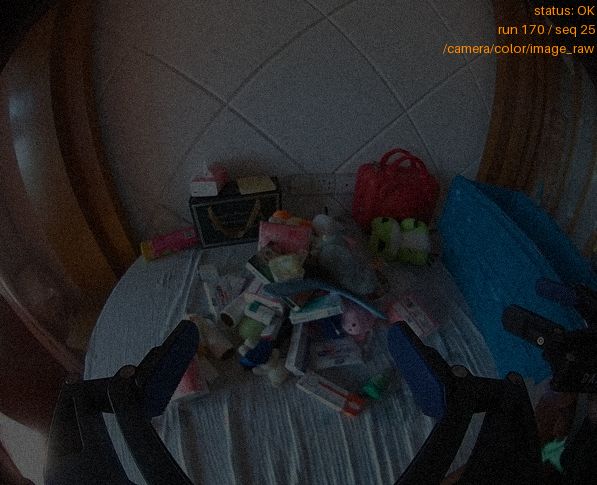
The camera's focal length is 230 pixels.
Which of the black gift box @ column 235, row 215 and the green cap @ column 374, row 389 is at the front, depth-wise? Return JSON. {"result": "green cap"}
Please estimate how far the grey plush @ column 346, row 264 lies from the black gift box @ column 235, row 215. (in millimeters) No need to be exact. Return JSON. {"result_mm": 383}
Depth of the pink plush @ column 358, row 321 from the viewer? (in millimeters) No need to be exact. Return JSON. {"result_mm": 441}
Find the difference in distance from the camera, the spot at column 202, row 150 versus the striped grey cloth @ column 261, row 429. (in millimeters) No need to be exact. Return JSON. {"result_mm": 297}
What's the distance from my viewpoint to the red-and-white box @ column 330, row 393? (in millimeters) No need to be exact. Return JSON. {"result_mm": 386}
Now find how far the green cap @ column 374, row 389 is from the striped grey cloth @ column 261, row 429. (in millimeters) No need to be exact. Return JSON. {"result_mm": 230}
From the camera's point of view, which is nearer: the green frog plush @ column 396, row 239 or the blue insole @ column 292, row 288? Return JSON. {"result": "blue insole"}
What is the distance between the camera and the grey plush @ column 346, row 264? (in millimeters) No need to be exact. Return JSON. {"result_mm": 463}
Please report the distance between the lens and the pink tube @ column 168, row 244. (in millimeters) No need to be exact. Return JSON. {"result_mm": 679}
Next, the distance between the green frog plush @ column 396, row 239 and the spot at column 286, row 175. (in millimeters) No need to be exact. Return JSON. {"result_mm": 417}
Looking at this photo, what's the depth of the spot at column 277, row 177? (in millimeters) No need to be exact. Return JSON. {"result_mm": 755}
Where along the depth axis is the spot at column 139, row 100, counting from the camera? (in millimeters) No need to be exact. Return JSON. {"result_mm": 474}
